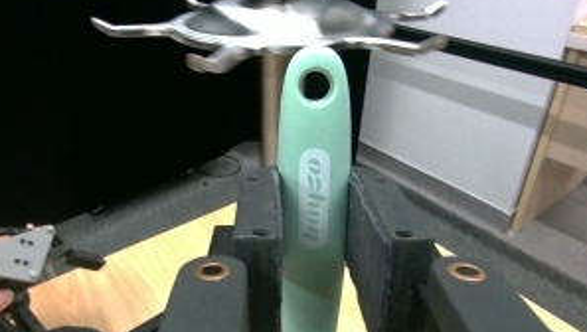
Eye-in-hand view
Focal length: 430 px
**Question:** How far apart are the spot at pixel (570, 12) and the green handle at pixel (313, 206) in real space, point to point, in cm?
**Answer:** 142.2 centimeters

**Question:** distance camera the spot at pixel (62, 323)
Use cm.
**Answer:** 51.1 centimeters

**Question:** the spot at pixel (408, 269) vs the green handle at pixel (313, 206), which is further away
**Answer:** the green handle at pixel (313, 206)

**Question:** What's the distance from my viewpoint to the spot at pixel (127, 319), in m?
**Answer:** 0.518 meters

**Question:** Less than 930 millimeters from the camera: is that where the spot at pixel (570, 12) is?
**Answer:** no

